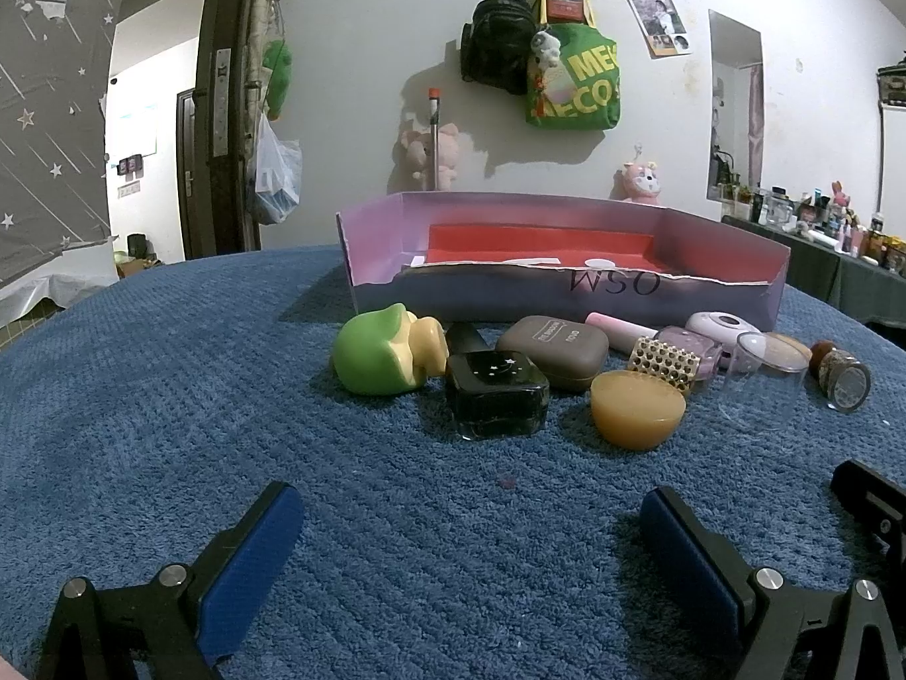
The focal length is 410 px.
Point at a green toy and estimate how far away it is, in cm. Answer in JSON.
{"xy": [386, 352], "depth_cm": 15.5}
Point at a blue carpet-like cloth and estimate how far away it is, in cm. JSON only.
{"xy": [471, 633], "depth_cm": 8.1}
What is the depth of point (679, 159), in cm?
127.7
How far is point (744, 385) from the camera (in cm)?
16.0
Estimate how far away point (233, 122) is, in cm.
58.9
